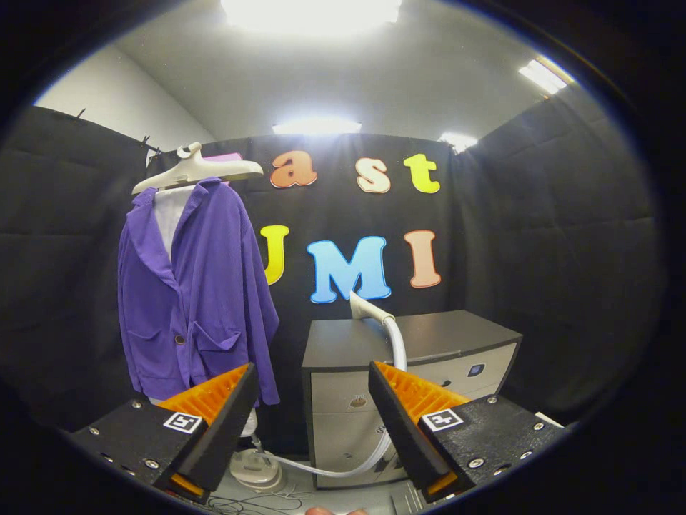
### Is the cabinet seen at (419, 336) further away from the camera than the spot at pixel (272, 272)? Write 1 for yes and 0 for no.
0

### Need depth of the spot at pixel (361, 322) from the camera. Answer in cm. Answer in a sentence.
Along the camera's viewing axis, the spot at pixel (361, 322) is 66.2 cm out.

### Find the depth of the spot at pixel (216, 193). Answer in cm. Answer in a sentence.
In this image, the depth of the spot at pixel (216, 193) is roughly 42.6 cm.

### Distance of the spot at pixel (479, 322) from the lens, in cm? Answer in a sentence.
The spot at pixel (479, 322) lies at roughly 58.0 cm from the camera.

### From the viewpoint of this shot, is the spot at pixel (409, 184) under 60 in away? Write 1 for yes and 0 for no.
1

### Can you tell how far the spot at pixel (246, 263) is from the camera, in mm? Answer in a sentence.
Relative to the camera, the spot at pixel (246, 263) sits at a depth of 440 mm.

